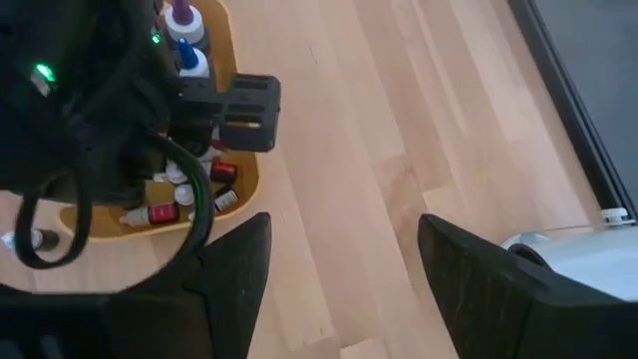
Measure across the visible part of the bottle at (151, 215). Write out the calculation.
Physical size ≈ 5.2 cm
Endpoints: (119, 219), (179, 212)
Size in the image = √((179 − 119)² + (219 − 212)²) = 60 px
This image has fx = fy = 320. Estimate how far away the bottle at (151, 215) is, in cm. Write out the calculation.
Depth = focal length × physical size ÷ size in the image = 320 × 5.2 ÷ 60 = 27.7 cm
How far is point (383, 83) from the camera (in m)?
0.394
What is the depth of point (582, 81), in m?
0.485
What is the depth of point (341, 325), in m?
0.317
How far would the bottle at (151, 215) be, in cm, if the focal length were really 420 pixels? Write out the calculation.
Depth = focal length × physical size ÷ size in the image = 420 × 5.2 ÷ 60 = 36.4 cm
